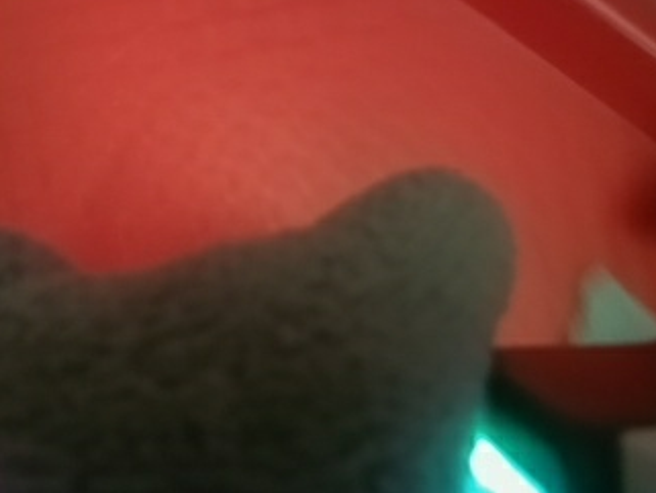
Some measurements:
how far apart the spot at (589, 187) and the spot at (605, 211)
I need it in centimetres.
Roughly 0.7 cm in a straight line.

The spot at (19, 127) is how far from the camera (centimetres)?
Around 15.1 cm.

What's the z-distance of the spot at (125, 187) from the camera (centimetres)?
Looks like 15.5 cm.

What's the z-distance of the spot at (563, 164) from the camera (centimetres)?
The camera is 16.7 cm from the spot at (563, 164).

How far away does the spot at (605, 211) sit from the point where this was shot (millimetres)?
Around 168 mm.

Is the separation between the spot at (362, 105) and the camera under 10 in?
yes

